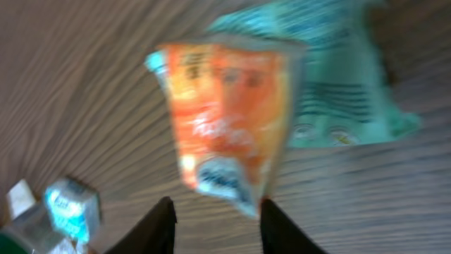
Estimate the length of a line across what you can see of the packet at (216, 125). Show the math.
Physical size ≈ 7.3 cm
Edges: (208, 194), (228, 34)
Size in pixels = √((228 − 208)² + (194 − 34)²) = 161 px
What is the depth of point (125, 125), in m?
0.193
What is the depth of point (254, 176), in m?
0.096
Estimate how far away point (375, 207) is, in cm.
14.2
